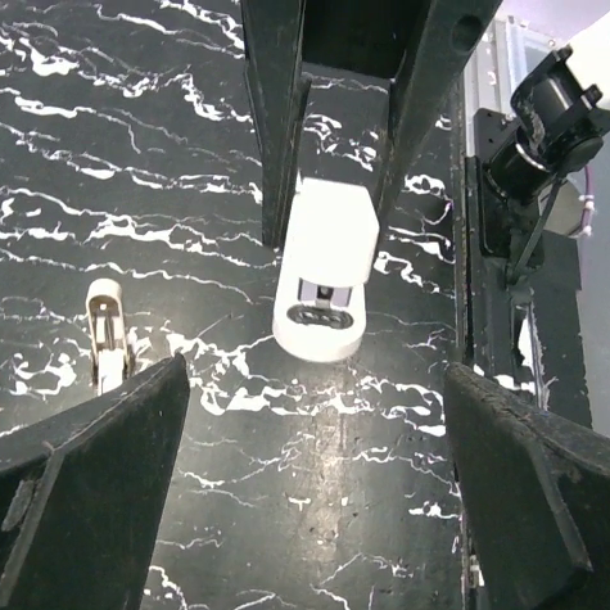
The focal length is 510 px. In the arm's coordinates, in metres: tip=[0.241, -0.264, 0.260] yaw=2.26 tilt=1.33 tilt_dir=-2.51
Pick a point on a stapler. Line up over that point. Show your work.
Stapler: pixel (325, 270)
Spot straight below the gripper: (311, 375)
Offset right in the image ~ -0.005 m, after correcting for the viewing angle (in raw pixels, the point is right of the landing spot)
Offset up in the image ~ 0.018 m
Image right, in the arm's axes = (cos(yaw), sin(yaw)) = (cos(2.26), sin(2.26)) = (-0.636, 0.772)
Image up, in the arm's axes = (-sin(yaw), cos(yaw)) = (-0.772, -0.636)
Move = offset right * image right + offset up * image up = -0.005 * (-0.636, 0.772) + 0.018 * (-0.772, -0.636) = (-0.011, -0.015) m
Target = tip + move = (0.241, -0.264) + (-0.011, -0.015) = (0.230, -0.279) m
Length of the move = sqrt((-0.011)**2 + (-0.015)**2) = 0.019 m
Already lined up (within 0.02 m)? 0.019 < 0.02, so yes
